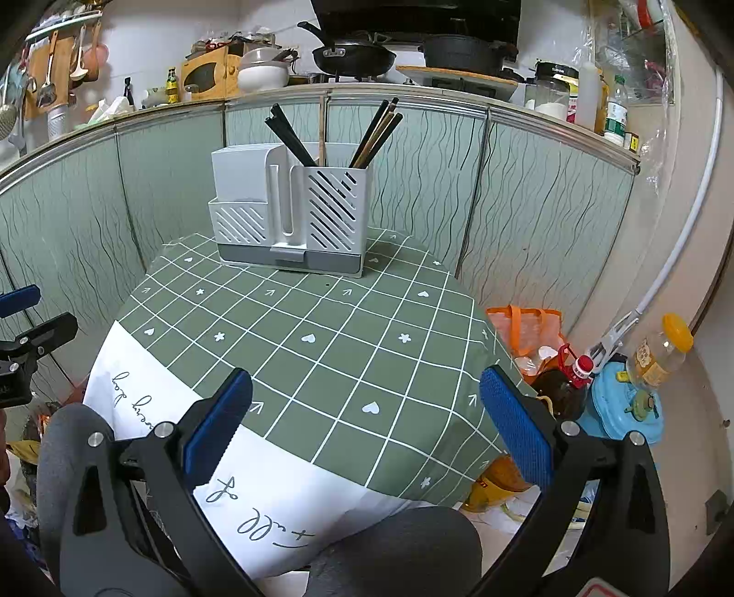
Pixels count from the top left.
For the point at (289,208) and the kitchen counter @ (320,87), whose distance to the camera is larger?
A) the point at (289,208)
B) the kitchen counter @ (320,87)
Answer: B)
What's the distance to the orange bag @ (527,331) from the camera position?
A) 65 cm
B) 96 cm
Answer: A)
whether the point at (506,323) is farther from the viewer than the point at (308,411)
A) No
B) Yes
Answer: B)
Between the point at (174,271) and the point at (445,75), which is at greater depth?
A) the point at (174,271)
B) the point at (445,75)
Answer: B)
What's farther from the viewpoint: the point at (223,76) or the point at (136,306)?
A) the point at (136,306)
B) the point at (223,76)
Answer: B)
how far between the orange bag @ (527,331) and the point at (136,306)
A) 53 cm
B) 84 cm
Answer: B)
